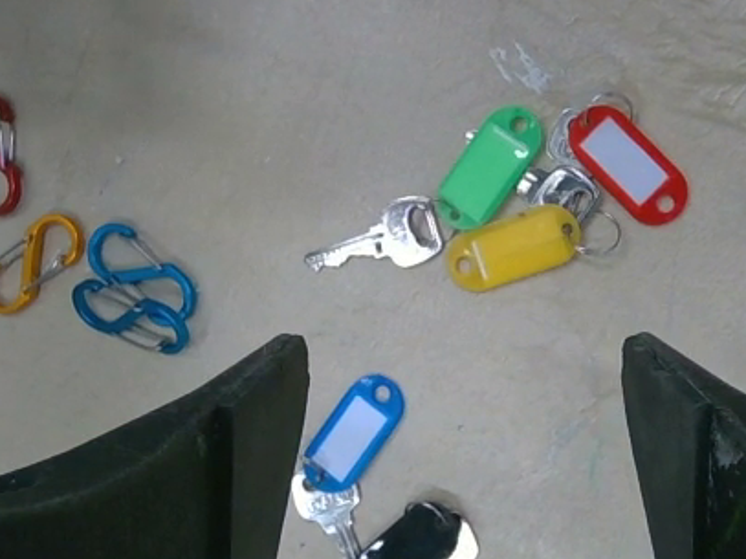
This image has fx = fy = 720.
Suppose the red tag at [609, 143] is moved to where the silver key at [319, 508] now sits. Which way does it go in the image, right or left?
left
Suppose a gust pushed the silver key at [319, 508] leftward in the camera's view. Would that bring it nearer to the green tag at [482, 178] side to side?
no
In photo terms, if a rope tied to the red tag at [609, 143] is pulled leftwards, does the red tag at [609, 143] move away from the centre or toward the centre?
toward the centre
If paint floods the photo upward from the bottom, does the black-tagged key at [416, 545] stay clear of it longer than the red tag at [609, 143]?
no
